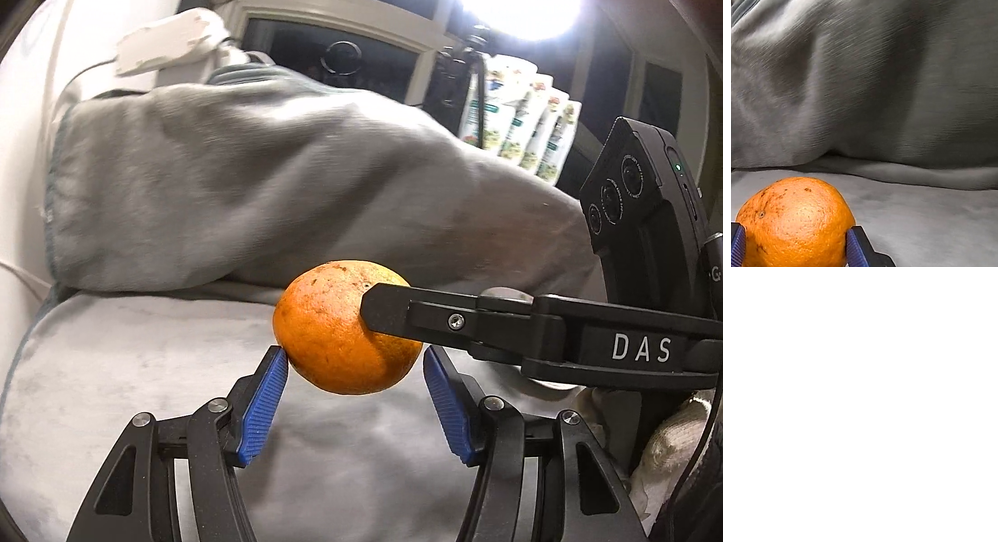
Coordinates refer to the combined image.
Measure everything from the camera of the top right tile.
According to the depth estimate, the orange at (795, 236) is 10 centimetres from the camera.
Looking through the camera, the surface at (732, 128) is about 31 centimetres away.
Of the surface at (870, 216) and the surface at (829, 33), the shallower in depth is the surface at (829, 33).
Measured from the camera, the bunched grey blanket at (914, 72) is 19 centimetres away.
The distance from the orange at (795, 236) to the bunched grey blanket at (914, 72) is 14 centimetres.
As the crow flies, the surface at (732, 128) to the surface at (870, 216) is 22 centimetres.
